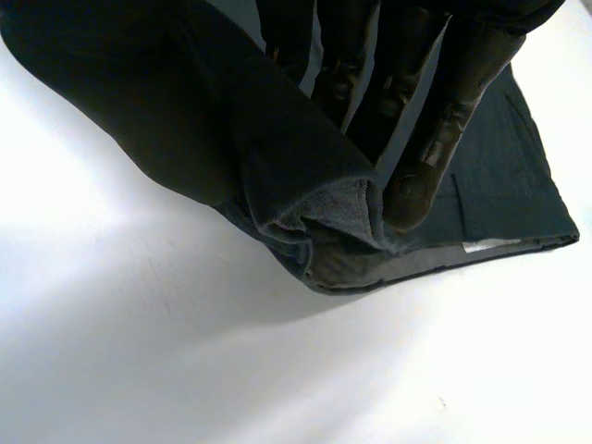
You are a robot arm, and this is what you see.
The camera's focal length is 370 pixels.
Prompt: I want to know how far point (x=230, y=281) is from the camera.
a: 211 millimeters
b: 104 millimeters
Response: a

Prompt: Based on this photo, what's the distance between point (x=427, y=359) and point (x=212, y=339)?
a: 75 millimeters
b: 38 millimeters
c: 20 millimeters
d: 145 millimeters
Response: d

Prompt: Report the depth value at point (x=243, y=339).
a: 202 millimeters
b: 378 millimeters
Response: a

Prompt: Along the viewing direction, how far away is point (x=549, y=313)?
a: 304 millimeters
b: 68 millimeters
c: 642 millimeters
d: 144 millimeters
Response: a

